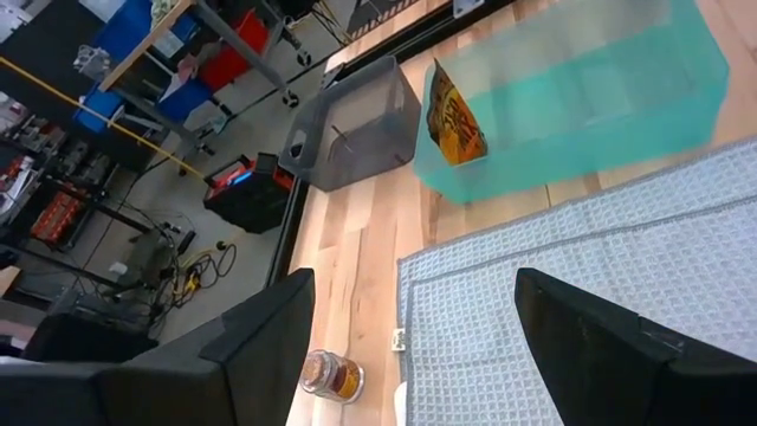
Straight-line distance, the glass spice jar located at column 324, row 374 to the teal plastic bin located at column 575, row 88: 39.1 centimetres.
